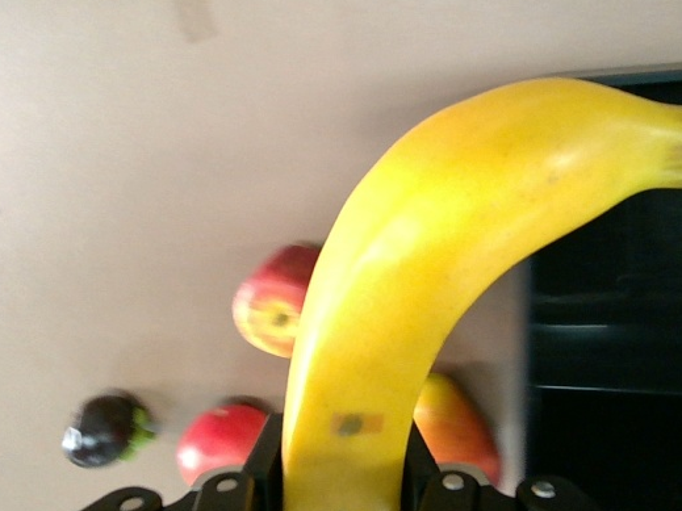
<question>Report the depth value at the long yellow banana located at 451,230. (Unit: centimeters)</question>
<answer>About 10 cm from the camera.</answer>
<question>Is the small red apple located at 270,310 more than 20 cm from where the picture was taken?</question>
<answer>Yes</answer>
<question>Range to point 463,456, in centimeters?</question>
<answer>I'd say 34 cm.</answer>
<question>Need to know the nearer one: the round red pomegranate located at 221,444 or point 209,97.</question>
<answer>Point 209,97 is closer.</answer>
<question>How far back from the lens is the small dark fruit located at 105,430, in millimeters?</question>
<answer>I'd estimate 460 mm.</answer>
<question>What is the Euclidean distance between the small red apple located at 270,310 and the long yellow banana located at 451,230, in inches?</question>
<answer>Best guess: 9 in.</answer>
